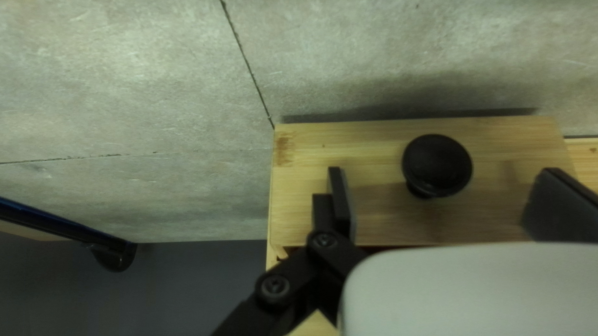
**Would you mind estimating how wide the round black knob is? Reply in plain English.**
Probably around 3.2 centimetres.

